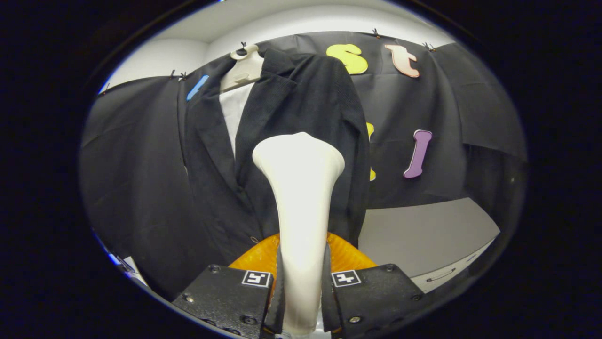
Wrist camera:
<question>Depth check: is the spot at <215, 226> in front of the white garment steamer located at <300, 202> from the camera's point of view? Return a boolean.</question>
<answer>false</answer>
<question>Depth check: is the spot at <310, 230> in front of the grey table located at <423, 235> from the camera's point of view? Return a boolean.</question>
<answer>true</answer>
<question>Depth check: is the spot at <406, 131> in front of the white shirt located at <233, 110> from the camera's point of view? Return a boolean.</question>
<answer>false</answer>
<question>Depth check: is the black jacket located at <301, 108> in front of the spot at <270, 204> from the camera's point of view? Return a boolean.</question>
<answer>true</answer>
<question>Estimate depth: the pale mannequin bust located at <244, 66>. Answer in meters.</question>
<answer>0.243 m</answer>
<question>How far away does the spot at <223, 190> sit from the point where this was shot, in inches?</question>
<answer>10.8 in</answer>
